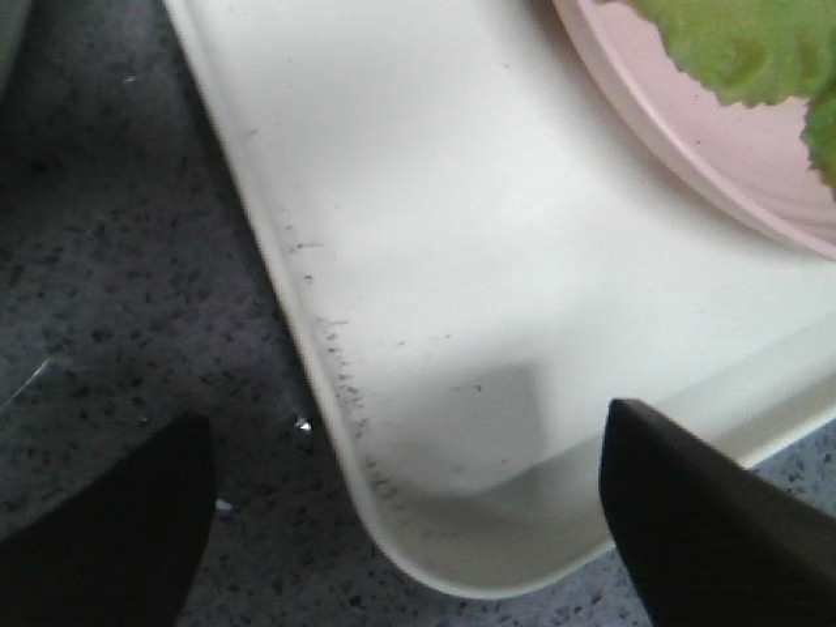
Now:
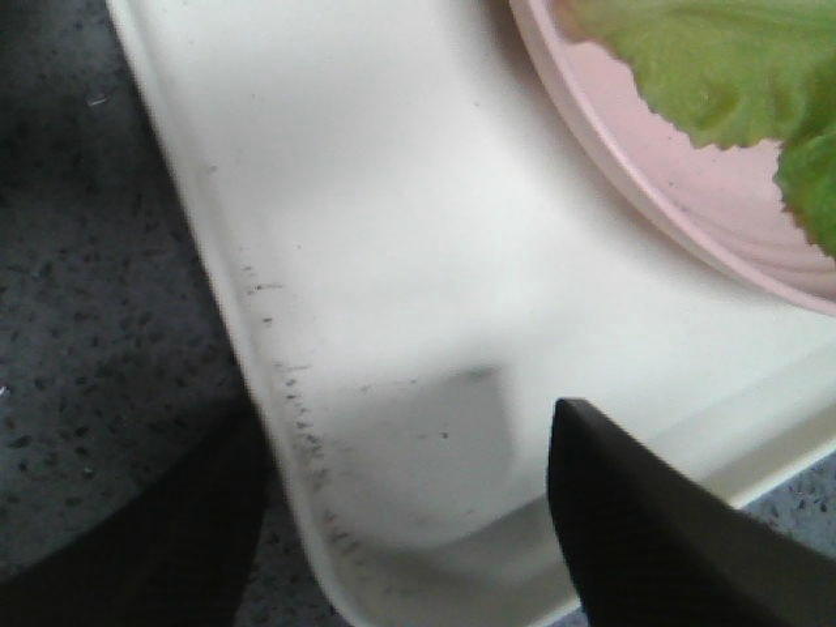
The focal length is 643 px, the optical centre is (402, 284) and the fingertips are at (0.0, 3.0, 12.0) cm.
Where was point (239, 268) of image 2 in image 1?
[281, 227]
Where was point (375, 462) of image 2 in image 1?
[413, 414]
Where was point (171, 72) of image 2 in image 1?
[213, 38]
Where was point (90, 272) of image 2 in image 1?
[141, 232]
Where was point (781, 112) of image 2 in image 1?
[808, 70]
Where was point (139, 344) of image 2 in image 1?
[188, 300]
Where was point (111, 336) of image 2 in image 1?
[162, 294]
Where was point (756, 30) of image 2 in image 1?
out of view
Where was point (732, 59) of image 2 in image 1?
[758, 15]
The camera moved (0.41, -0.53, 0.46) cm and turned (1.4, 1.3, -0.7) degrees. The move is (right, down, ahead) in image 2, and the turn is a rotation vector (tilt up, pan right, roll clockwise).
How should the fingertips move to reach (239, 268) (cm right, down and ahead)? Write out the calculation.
Same point in image 1: (281, 227)
Lens distortion: small
Corrected for the turn = (281, 227) rotated by (-1.4, -1.3, 0.7) degrees = (267, 241)
Shift in x = 267 − 239 = 28 px
Pixels from centre = 267 − 402 = -135 px
Depth = (focal length × move right − pixels from centre × move ahead) ÷ shift = (643 × 0.41 − (-135) × 0.46) ÷ 28 = (263.63 − (-62.1)) ÷ 28 = 325.73 ÷ 28 = 11.6 cm
Right of the camera = (x − centre x) × depth ÷ focal length = (239 − 402) × 11.6 ÷ 643 = -2.9 cm
Down from the camera = (y − centre y) × depth ÷ focal length = (268 − 284) × 11.6 ÷ 643 = -0.3 cm
Offset = (right, down, depth) − fingertips = (-2.9, -0.3, 11.6) − (0.0, 3.0, 12.0) = (-2.9, -3.3, -0.4) cm
Is that point where the fingertips would close? no
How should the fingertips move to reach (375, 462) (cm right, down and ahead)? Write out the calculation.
Same point in image 1: (413, 414)
Lens distortion: small
Corrected for the turn = (413, 414) rotated by (-1.4, -1.3, 0.7) degrees = (397, 430)
Shift in y = 430 − 462 = -32 px
Pixels from centre = 430 − 284 = 146 px
Depth = (focal length × move down − pixels from centre × move ahead) ÷ shift = (643 × (-0.53) − 146 × 0.46) ÷ (-32) = (-340.79 − 67.16) ÷ (-32) = -407.95 ÷ (-32) = 12.7 cm
Right of the camera = (x − centre x) × depth ÷ focal length = (375 − 402) × 12.7 ÷ 643 = -0.5 cm
Down from the camera = (y − centre y) × depth ÷ focal length = (462 − 284) × 12.7 ÷ 643 = 3.5 cm
Offset = (right, down, depth) − fingertips = (-0.5, 3.5, 12.7) − (0.0, 3.0, 12.0) = (-0.5, 0.5, 0.7) cm
Is that point where the fingertips would close? maybe
